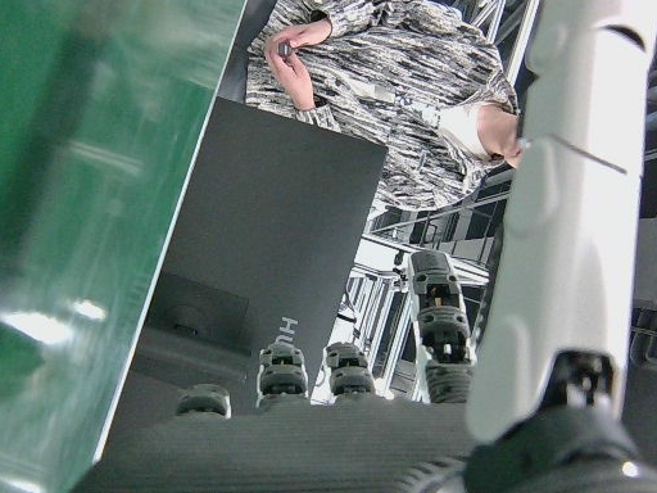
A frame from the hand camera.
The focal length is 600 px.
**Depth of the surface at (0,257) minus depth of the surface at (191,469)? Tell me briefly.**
Roughly 0.024 metres farther from the camera.

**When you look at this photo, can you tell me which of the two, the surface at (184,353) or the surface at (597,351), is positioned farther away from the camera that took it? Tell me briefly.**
The surface at (184,353) is the farther one.

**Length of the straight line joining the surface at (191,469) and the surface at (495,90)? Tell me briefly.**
About 1.364 metres.

